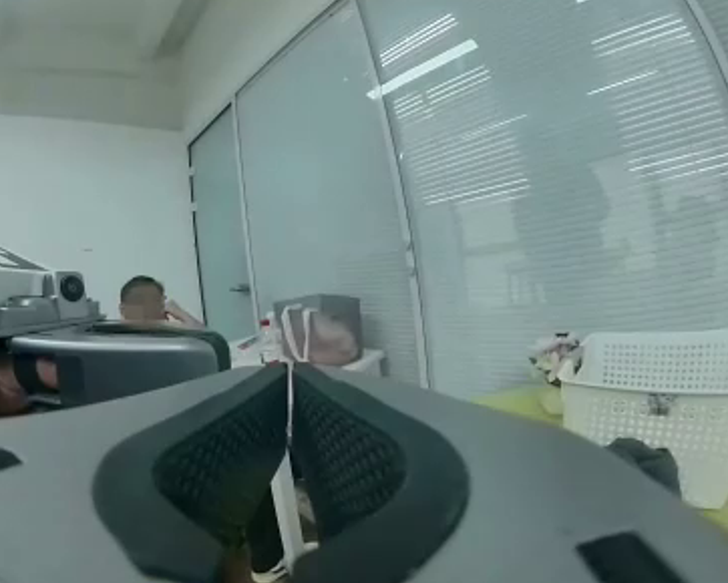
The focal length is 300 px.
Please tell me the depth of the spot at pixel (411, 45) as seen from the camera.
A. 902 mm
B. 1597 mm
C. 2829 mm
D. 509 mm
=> A
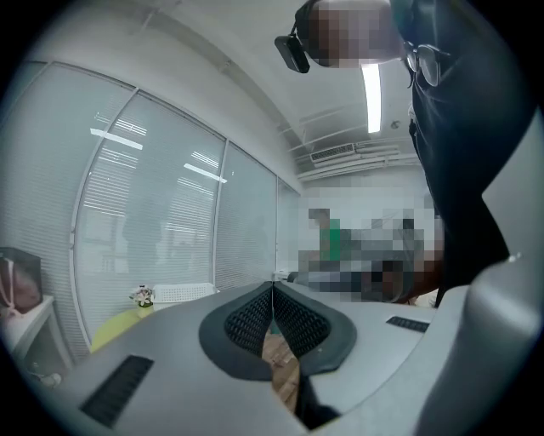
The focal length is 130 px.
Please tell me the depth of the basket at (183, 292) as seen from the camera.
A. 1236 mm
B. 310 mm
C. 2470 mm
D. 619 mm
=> D
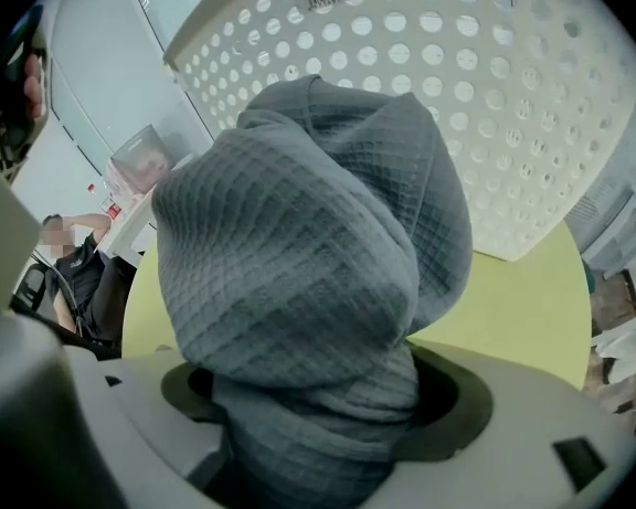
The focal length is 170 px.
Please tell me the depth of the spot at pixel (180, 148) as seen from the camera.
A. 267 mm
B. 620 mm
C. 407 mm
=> B
